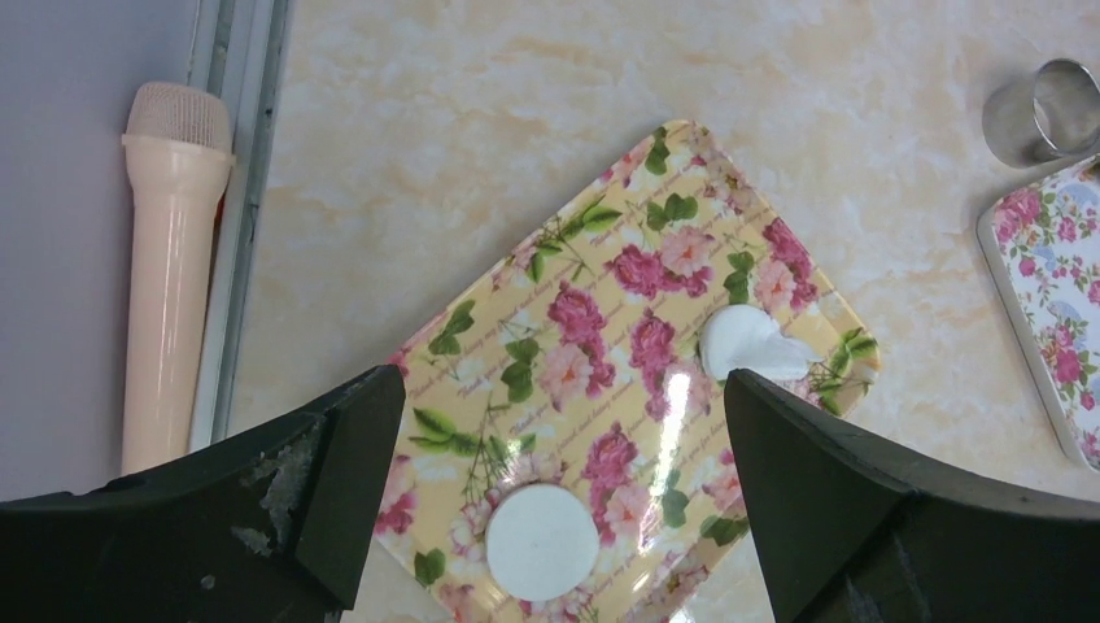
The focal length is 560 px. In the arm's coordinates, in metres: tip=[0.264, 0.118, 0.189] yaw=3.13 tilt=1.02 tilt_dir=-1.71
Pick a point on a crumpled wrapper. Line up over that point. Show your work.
Crumpled wrapper: at (750, 345)
Where the gripper would land: (498, 386)
Offset right in the picture ≈ 0.155 m
Offset up in the picture ≈ 0.026 m
Picture right, in the arm's axes = (cos(yaw), sin(yaw)) = (cos(3.13), sin(3.13)) = (-1.000, 0.012)
Picture up, in the arm's axes = (-sin(yaw), cos(yaw)) = (-0.012, -1.000)
Move = offset right · picture right + offset up · picture up = 0.155 · (-1.000, 0.012) + 0.026 · (-0.012, -1.000) = (-0.155, -0.024) m
Goal = tip + move = (0.264, 0.118) + (-0.155, -0.024) = (0.109, 0.094) m
Distance to move = √((-0.155)² + (-0.024)²) = 0.157 m
Lined up before the move (within 0.02 m)? 0.157 ≥ 0.02, so no
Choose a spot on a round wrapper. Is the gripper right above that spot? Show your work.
Round wrapper: at (542, 540)
Where the gripper would land: (498, 386)
Offset right in the picture ≈ 0.026 m
Offset up in the picture ≈ -0.084 m
Picture right, in the arm's axes = (cos(yaw), sin(yaw)) = (cos(3.13), sin(3.13)) = (-1.000, 0.012)
Picture up, in the arm's axes = (-sin(yaw), cos(yaw)) = (-0.012, -1.000)
Move = offset right · picture right + offset up · picture up = 0.026 · (-1.000, 0.012) + (-0.084) · (-0.012, -1.000) = (-0.025, 0.084) m
Goal = tip + move = (0.264, 0.118) + (-0.025, 0.084) = (0.239, 0.202) m
Distance to move = √((-0.025)² + 0.084²) = 0.088 m
Lined up (within 0.02 m)? 0.088 ≥ 0.02, so no
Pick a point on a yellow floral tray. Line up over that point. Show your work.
Yellow floral tray: at (584, 312)
Where the gripper would land: (498, 386)
Offset right in the picture ≈ 0.049 m
Offset up in the picture ≈ 0.044 m
Picture right, in the arm's axes = (cos(yaw), sin(yaw)) = (cos(3.13), sin(3.13)) = (-1.000, 0.012)
Picture up, in the arm's axes = (-sin(yaw), cos(yaw)) = (-0.012, -1.000)
Move = offset right · picture right + offset up · picture up = 0.049 · (-1.000, 0.012) + 0.044 · (-0.012, -1.000) = (-0.050, -0.043) m
Goal = tip + move = (0.264, 0.118) + (-0.050, -0.043) = (0.214, 0.075) m
Distance to move = √((-0.050)² + (-0.043)²) = 0.066 m
Lined up before the move (within 0.02 m)? 0.066 ≥ 0.02, so no
